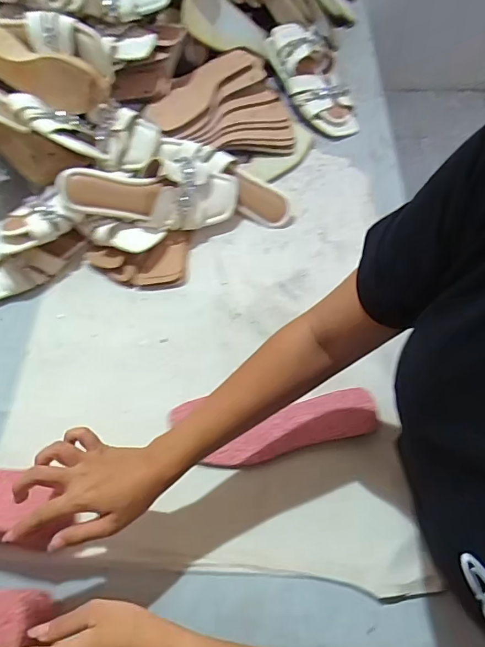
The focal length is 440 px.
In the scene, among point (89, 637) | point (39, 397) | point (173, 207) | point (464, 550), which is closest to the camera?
point (464, 550)

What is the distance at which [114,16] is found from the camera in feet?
2.109

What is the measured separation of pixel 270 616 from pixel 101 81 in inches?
28.62

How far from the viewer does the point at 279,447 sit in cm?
52.7

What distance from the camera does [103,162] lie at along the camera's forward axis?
654 millimetres

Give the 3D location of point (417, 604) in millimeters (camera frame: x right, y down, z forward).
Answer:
(178, 286, 448)

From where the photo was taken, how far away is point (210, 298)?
0.641m

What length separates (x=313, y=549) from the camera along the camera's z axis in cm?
47.9

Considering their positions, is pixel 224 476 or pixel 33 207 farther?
pixel 33 207

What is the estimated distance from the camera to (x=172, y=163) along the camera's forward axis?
625mm

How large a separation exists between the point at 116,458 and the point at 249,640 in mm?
231

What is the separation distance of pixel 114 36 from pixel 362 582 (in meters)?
0.797

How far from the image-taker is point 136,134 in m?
0.685

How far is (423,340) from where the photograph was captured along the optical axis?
28.8 centimetres

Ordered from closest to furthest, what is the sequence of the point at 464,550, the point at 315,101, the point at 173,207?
the point at 464,550 → the point at 173,207 → the point at 315,101

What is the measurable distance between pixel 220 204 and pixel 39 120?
10.56 inches

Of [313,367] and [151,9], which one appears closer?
[313,367]

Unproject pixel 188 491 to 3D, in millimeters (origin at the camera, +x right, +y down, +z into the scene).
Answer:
(-62, 195, 512)

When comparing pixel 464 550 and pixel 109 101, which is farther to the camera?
pixel 109 101

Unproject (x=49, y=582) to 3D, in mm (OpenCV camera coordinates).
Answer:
(-210, 283, 481)

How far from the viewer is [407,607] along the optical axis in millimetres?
448

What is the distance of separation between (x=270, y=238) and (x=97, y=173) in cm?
26.8

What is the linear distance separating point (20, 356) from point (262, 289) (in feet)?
1.152
